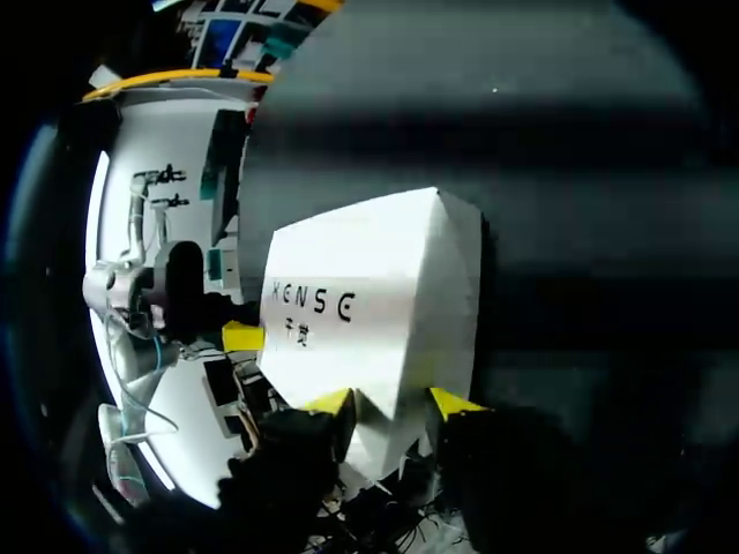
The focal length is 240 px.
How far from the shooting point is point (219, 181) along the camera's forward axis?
1135 mm

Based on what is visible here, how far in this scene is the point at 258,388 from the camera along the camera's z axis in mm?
2076

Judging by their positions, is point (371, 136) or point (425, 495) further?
point (425, 495)

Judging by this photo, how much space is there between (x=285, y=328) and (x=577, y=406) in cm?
20.3

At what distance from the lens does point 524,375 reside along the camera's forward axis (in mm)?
115

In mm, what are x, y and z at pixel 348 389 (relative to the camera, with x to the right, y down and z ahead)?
(-18, 43, 106)

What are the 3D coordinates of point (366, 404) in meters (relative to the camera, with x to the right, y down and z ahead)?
(-0.010, 0.053, 0.109)

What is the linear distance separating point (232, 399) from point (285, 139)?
183.1cm

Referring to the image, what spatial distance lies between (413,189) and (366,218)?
2.25 inches

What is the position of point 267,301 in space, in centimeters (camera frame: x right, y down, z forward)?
(-11.3, 0.5, 21.1)

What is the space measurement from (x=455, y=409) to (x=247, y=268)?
0.598 metres

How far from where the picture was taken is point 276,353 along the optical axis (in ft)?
0.605

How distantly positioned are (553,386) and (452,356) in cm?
6.2

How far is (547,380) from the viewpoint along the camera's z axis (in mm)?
104

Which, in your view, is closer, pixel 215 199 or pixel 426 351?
pixel 426 351

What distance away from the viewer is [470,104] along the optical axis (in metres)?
0.111

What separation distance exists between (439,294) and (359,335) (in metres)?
0.043

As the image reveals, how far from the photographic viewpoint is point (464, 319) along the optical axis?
0.119 metres

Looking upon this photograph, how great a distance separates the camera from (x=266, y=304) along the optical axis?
0.701ft

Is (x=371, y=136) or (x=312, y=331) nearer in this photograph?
(x=312, y=331)

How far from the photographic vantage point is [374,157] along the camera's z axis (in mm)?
177

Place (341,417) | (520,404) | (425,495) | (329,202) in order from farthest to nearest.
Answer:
(425,495), (329,202), (520,404), (341,417)

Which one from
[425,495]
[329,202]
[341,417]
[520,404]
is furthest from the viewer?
[425,495]
